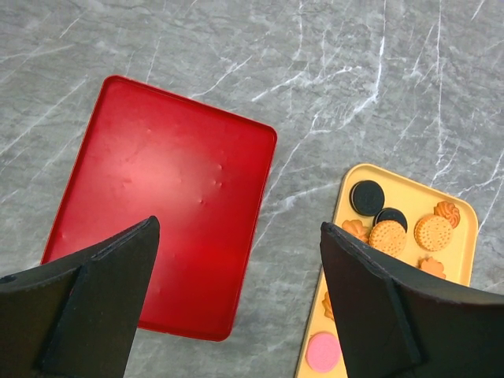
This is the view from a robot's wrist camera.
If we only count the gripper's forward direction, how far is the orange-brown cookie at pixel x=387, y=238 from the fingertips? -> 11.5 cm
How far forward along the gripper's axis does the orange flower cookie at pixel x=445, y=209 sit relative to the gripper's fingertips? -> 17.1 cm
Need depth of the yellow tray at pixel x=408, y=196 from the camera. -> 41.7 cm
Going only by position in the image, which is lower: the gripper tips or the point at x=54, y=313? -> The point at x=54, y=313
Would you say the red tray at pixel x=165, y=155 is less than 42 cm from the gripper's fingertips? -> Yep
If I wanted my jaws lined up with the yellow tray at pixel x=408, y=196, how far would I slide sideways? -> Right: 21.8 cm
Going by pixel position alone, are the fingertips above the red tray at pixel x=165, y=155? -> Nope
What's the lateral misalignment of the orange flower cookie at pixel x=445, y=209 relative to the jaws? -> Right: 27.1 cm
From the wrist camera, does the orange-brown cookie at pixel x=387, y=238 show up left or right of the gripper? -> Right
